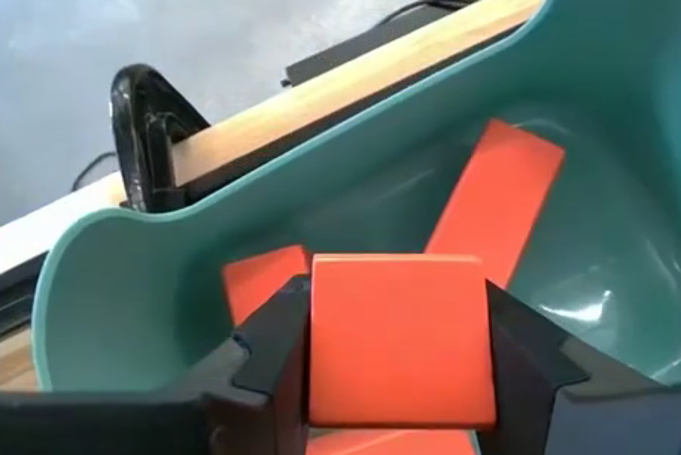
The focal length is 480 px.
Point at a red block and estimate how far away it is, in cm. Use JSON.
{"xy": [486, 220], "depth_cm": 16.1}
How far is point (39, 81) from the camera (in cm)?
117.5
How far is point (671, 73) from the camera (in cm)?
15.0
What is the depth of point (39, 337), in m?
0.114
